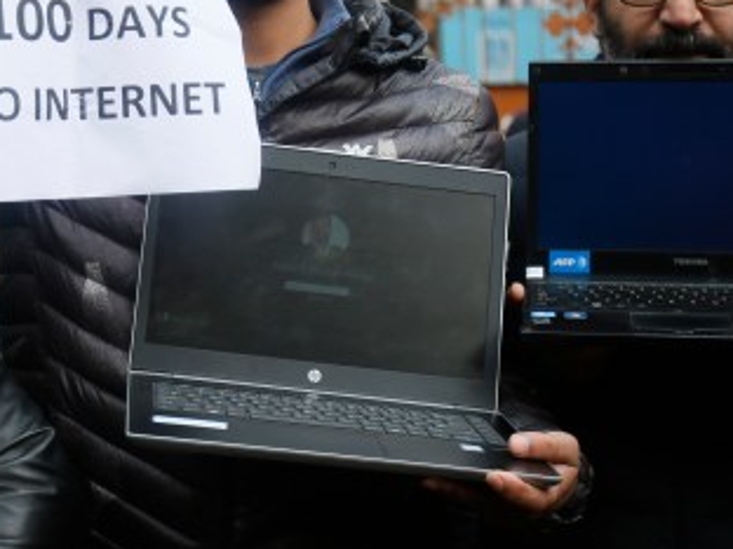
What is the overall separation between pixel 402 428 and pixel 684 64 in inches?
33.2

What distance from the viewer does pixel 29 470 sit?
2.05m

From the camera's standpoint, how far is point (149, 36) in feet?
7.12

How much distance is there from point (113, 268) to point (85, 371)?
164 millimetres

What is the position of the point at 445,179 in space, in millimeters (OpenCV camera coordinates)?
(119, -146, 2388)

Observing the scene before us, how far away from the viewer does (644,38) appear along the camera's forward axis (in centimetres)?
295

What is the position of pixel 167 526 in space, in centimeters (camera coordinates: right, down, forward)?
(-30, 38, 232)

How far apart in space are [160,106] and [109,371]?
1.41ft

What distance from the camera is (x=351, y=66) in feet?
8.25

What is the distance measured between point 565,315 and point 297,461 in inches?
21.1

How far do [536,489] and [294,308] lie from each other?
1.47 feet

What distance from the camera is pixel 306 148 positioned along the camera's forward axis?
234 cm

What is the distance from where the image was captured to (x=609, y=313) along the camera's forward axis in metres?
2.40

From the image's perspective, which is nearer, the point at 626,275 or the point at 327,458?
the point at 327,458

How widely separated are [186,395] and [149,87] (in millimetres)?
442

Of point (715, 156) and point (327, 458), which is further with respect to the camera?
point (715, 156)

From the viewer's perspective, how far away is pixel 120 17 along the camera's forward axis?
216 centimetres

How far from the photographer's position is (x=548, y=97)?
2.61 m

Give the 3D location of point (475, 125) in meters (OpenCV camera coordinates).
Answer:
(0.18, -0.24, 2.53)

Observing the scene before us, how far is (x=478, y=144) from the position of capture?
2.52 m
